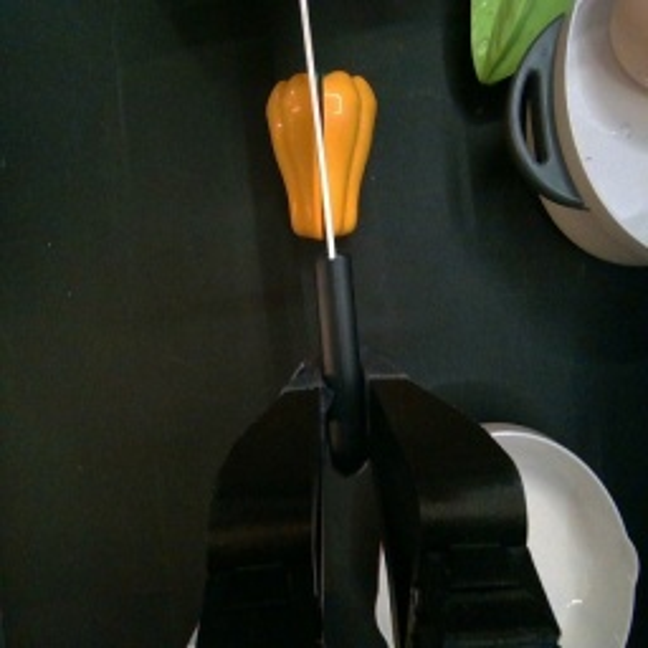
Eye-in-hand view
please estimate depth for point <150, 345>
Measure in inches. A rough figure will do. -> 9 in.
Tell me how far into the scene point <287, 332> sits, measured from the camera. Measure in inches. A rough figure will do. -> 9 in.
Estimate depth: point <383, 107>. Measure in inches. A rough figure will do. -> 9 in.
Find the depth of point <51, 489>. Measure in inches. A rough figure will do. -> 9 in.
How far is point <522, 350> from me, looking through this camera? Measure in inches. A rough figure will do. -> 9 in.
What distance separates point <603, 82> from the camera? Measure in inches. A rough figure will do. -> 8 in.
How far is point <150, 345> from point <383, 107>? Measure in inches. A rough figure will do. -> 7 in.
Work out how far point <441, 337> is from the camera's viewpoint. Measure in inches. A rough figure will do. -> 9 in.
